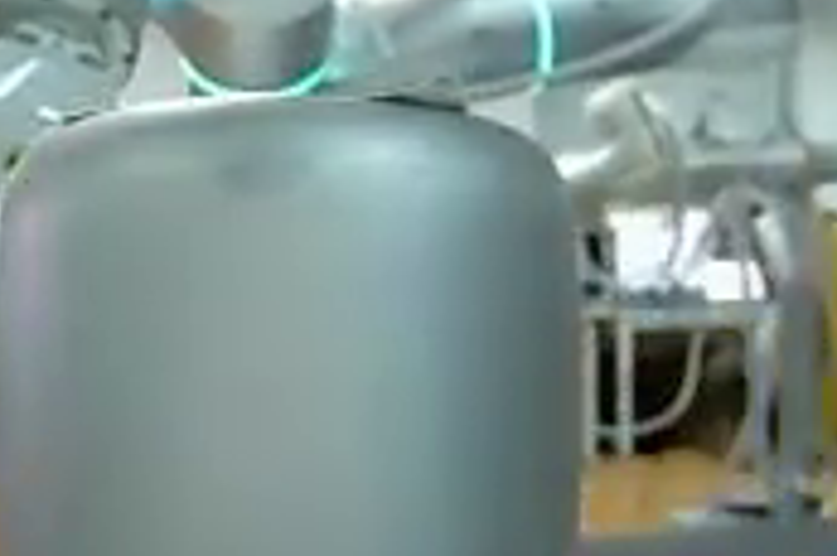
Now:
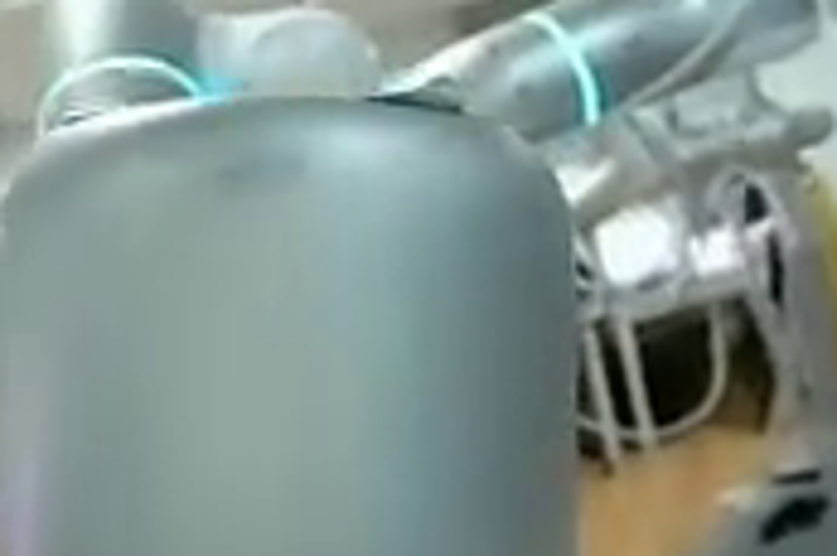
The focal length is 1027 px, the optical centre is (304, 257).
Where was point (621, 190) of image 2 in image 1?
[619, 178]
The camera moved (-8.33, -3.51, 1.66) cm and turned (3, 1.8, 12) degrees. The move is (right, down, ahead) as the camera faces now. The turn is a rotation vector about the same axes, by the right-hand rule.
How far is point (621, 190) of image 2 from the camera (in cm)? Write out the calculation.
In image 1: (619, 178)
Lens distortion: too large to triangulate
Estimated depth ≈ 162.4 cm
